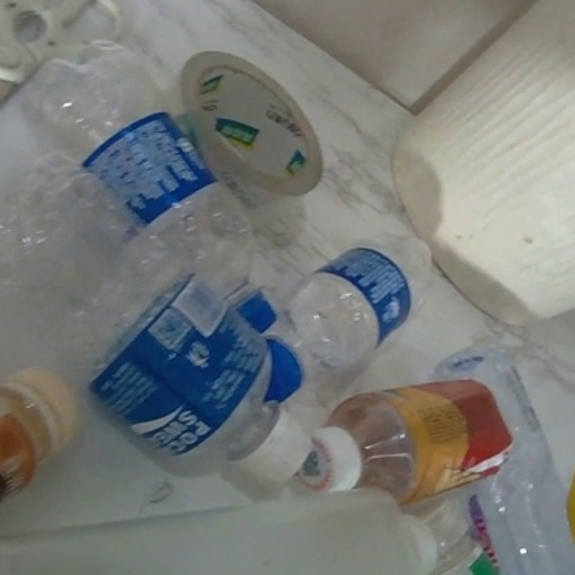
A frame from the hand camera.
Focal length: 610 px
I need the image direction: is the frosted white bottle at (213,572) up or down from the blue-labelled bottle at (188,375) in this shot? Down
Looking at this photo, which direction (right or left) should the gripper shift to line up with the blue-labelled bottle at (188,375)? Left
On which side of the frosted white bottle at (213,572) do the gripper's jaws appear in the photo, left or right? Right
